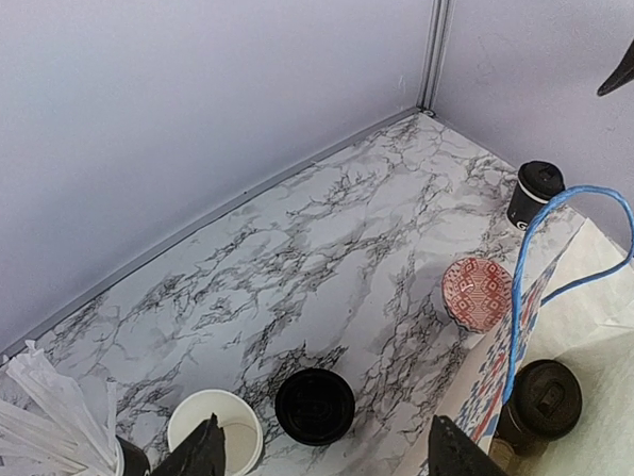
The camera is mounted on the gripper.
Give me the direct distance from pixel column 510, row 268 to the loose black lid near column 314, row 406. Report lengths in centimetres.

38.6 centimeters

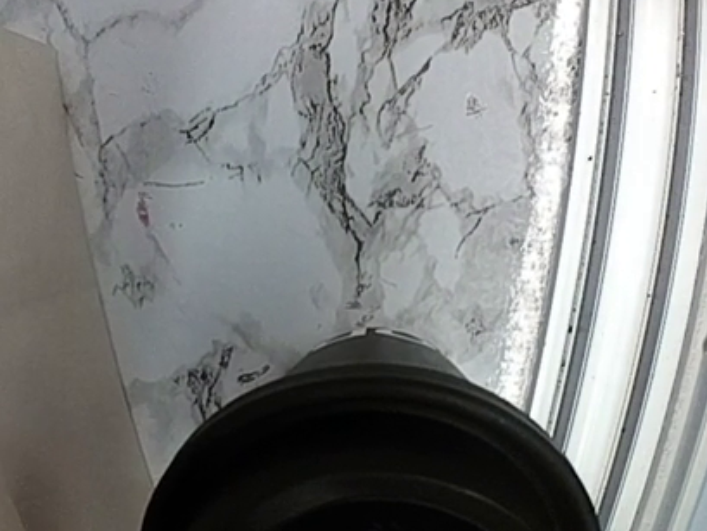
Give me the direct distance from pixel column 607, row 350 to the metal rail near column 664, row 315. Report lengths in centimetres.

2.6 centimeters

